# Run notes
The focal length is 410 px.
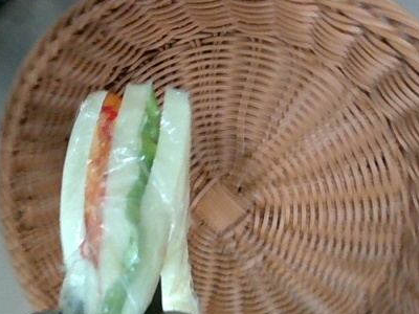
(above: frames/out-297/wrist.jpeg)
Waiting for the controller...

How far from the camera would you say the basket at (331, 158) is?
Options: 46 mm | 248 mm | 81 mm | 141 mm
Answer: 248 mm
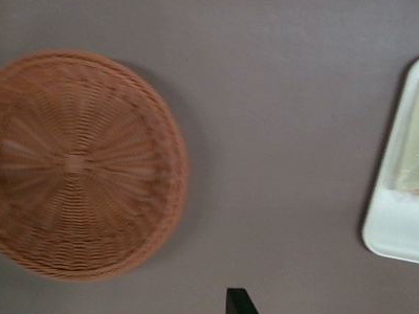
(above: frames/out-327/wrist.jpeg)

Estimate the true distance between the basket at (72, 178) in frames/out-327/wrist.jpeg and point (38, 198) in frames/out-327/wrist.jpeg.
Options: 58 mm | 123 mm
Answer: 58 mm
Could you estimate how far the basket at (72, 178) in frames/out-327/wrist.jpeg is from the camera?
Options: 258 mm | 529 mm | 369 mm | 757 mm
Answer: 529 mm
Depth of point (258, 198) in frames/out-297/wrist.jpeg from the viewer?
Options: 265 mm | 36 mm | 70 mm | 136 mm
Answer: 265 mm
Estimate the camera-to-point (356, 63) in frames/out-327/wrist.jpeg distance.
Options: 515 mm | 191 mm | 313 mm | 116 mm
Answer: 515 mm
